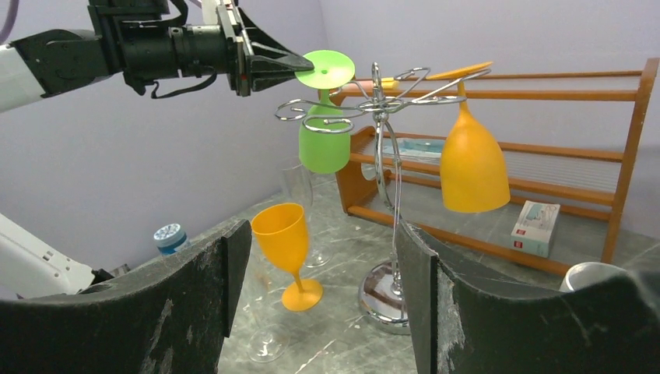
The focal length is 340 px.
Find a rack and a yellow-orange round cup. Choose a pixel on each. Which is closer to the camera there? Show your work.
Rack: at (597, 191), depth: about 44.1 cm
Yellow-orange round cup: at (292, 233), depth: about 49.8 cm
Compare the depths: 44.1 < 49.8
Closer: rack
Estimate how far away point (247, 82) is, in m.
0.402
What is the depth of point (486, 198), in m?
0.402
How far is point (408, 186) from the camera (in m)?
0.855
